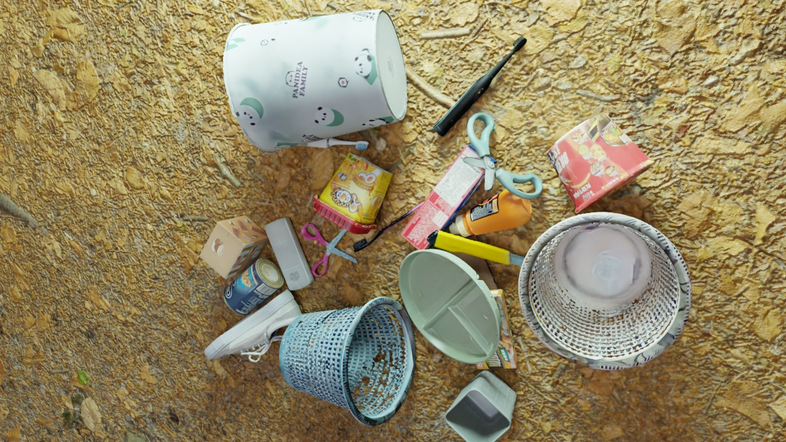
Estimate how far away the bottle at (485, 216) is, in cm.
98.5
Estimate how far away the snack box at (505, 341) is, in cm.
101.8
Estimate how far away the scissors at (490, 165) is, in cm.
94.3
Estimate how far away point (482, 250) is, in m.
0.983
